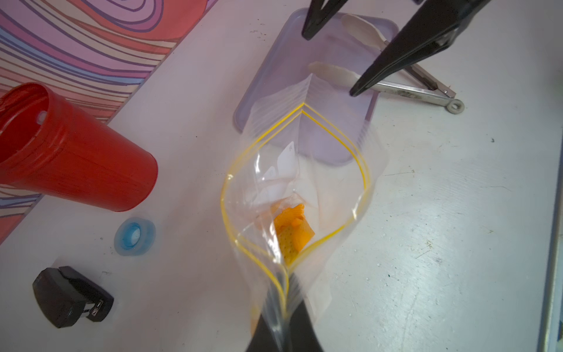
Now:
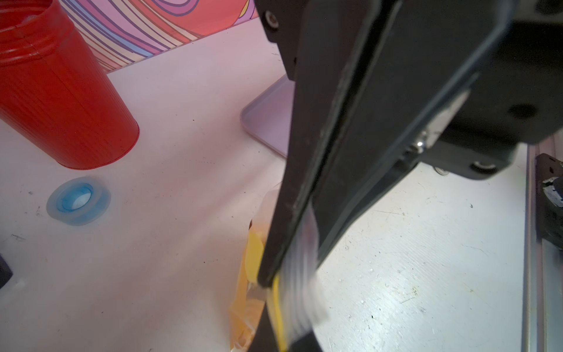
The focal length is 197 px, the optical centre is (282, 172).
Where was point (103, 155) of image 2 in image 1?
[137, 194]
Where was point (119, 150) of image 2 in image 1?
[147, 186]
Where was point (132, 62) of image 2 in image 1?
[130, 95]
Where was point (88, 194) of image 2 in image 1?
[138, 230]
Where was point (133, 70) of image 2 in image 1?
[133, 103]
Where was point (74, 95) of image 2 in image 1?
[97, 162]
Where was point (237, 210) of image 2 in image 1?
[253, 211]
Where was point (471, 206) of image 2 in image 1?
[493, 140]
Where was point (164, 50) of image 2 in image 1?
[151, 70]
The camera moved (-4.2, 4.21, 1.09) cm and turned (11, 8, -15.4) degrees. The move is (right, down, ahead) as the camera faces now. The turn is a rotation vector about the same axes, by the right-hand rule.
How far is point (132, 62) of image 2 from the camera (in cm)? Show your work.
In image 1: (130, 95)
Lens distortion: small, but non-square pixels can throw off triangulation
Depth ≈ 41.7 cm
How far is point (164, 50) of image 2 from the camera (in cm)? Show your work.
In image 1: (151, 70)
Lens distortion: small, but non-square pixels can throw off triangulation
Depth ≈ 45.2 cm
